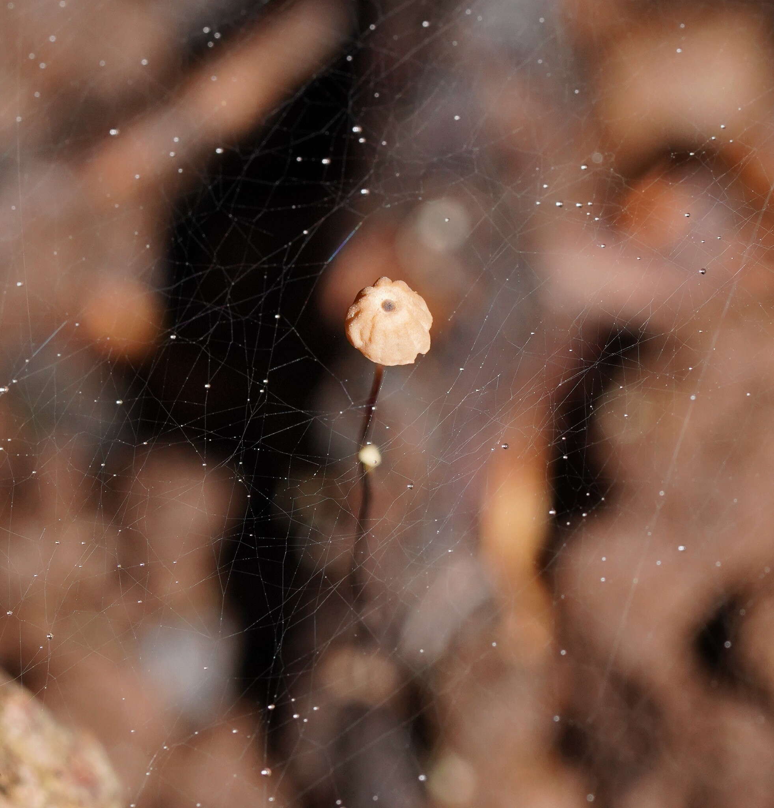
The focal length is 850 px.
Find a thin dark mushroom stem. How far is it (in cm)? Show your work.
Pixel: (364, 498)
Edge pixels: (362, 626), (376, 364)
Size in pixels = sqrt((376 - 362)^2 + (626 - 364)^2) = 262 px
Physical size ≈ 1.5 cm
Distance from the camera = focal length * physical size / size in pixels = 850 * 1.5 / 262 = 4.9 cm
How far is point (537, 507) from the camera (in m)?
0.047
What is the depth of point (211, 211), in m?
0.049
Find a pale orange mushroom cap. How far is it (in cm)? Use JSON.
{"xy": [389, 323], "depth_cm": 4.3}
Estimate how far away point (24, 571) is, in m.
0.047
